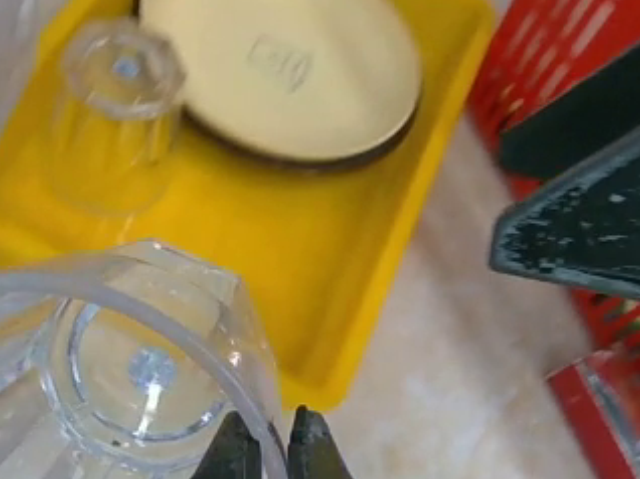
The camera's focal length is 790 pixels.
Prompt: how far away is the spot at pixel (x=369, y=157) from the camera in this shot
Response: It's about 53.5 cm away.

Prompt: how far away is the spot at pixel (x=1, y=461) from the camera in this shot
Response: It's about 14.6 cm away.

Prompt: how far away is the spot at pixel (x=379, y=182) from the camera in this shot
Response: It's about 56.8 cm away.

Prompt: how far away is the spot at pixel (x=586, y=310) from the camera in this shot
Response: It's about 56.8 cm away.

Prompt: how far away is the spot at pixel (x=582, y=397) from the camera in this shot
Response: It's about 50.5 cm away.

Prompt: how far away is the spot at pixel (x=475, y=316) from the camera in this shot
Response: It's about 54.7 cm away.

